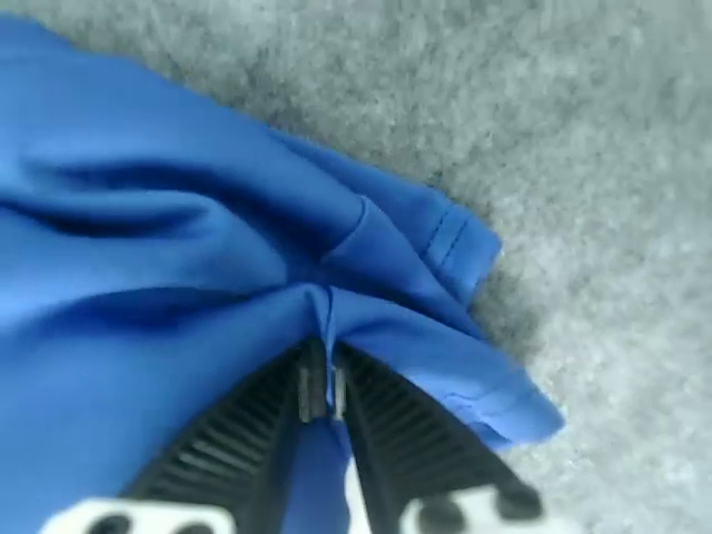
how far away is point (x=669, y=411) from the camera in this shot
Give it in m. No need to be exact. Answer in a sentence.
The distance between the lens and point (x=669, y=411) is 0.16m.
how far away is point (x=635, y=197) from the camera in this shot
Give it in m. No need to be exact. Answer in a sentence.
The distance between the lens and point (x=635, y=197) is 0.14m.
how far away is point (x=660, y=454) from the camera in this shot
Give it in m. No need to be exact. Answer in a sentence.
The distance between the lens and point (x=660, y=454) is 0.17m.
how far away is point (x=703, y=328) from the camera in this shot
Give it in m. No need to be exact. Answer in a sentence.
The distance between the lens and point (x=703, y=328) is 0.15m.
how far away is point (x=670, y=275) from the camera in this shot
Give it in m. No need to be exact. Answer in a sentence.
The distance between the lens and point (x=670, y=275) is 0.15m.
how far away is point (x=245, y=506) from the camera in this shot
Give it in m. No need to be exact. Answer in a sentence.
The distance between the lens and point (x=245, y=506) is 0.08m.
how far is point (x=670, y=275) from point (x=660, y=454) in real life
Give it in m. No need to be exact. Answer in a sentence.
The actual distance between point (x=660, y=454) and point (x=670, y=275) is close to 0.07m.
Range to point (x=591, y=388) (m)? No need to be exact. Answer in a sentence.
In camera coordinates, point (x=591, y=388) has a depth of 0.16m.
